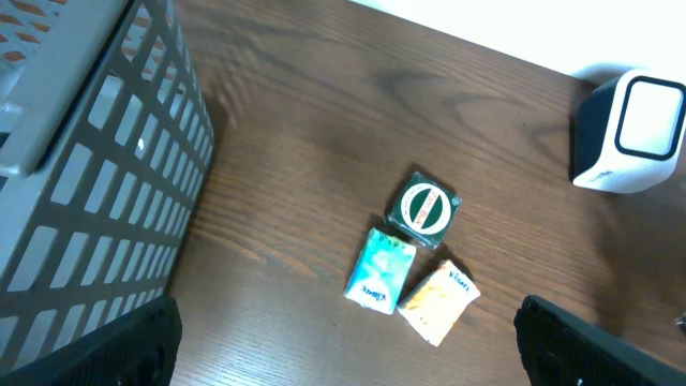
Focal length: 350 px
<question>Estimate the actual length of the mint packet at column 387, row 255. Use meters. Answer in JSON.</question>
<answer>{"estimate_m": 0.076}</answer>
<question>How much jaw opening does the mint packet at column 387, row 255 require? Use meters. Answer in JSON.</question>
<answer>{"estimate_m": 0.050}</answer>
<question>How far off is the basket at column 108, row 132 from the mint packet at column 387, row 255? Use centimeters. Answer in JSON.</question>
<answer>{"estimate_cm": 26.3}</answer>
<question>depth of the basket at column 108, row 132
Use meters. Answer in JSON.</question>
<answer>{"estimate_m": 0.165}</answer>
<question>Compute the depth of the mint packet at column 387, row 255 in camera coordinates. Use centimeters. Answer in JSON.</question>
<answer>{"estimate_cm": 35.5}</answer>
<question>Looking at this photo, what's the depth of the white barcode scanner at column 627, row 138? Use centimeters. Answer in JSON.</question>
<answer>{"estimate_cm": 37.3}</answer>
